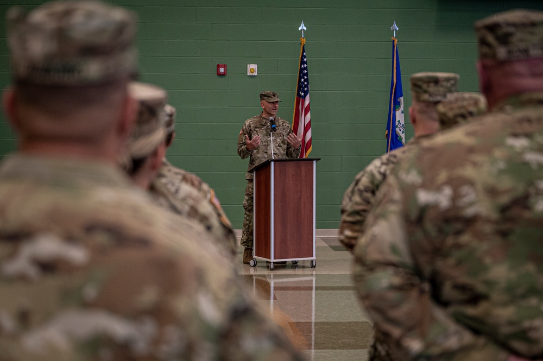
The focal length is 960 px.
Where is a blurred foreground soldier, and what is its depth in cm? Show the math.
Location: (385, 163)
Opposite edges: (339, 239), (447, 73)
Apparent span = sqrt((447 - 339)**2 + (239 - 73)**2) = 198 px
True span ~ 100.1 cm
Depth = focal length * true span / apparent span = 960 * 100.1 / 198 = 485.3 cm
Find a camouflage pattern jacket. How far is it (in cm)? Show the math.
Location: (366, 194)
Opposite edges: (340, 241), (414, 138)
Apparent span = sqrt((414 - 340)**2 + (241 - 138)**2) = 127 px
True span ~ 62.7 cm
Depth = focal length * true span / apparent span = 960 * 62.7 / 127 = 474.0 cm
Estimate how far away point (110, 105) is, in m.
3.248
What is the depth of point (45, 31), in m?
3.204
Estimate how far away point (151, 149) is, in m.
4.074
